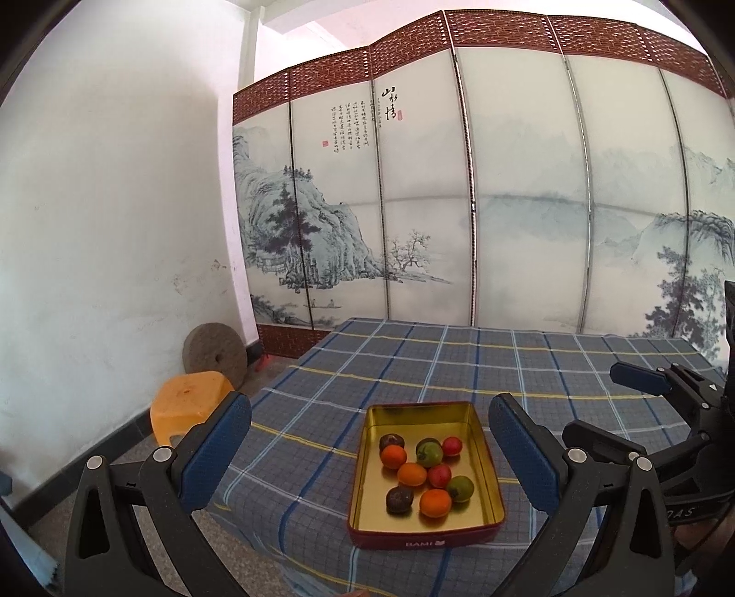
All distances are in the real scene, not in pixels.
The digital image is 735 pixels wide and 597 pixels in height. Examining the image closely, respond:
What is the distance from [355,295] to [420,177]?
0.716 meters

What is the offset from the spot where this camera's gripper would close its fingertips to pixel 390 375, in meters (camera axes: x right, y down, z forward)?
(0.050, 0.110, 0.493)

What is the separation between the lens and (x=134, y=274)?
3.638 feet

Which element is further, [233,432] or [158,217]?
[158,217]

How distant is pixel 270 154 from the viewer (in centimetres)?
142.5

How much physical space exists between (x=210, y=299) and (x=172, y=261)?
1.252 feet

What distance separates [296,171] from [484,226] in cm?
105.4

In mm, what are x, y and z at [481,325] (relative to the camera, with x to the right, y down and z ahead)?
(480, 62, 1135)

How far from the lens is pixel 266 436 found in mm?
447

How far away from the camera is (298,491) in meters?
0.333

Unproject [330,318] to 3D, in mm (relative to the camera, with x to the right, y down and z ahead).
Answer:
(-222, 47, 1656)

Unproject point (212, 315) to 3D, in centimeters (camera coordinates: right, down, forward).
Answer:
(-102.2, 2.9, 165.5)

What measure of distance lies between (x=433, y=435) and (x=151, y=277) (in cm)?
157.7

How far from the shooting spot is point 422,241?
4.027 feet

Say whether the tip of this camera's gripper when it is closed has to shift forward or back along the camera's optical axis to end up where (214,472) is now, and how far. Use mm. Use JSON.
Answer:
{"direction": "back", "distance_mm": 59}

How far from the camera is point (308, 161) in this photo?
1.370 meters

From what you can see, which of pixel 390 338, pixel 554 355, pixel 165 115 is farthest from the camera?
pixel 165 115

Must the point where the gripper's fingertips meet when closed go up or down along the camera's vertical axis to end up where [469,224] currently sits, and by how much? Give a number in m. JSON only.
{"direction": "up", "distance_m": 0.378}

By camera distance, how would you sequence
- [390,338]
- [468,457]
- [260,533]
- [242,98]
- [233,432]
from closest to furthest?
[233,432]
[260,533]
[468,457]
[390,338]
[242,98]

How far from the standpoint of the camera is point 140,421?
111.9 cm

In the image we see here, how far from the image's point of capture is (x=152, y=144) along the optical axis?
1.033m

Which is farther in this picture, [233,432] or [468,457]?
[468,457]

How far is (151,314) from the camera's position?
48.47 inches

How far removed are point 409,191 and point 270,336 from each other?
133.8 cm

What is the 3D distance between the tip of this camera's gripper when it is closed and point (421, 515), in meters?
0.281

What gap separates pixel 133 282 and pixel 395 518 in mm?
1577

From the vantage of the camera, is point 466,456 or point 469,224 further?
point 469,224
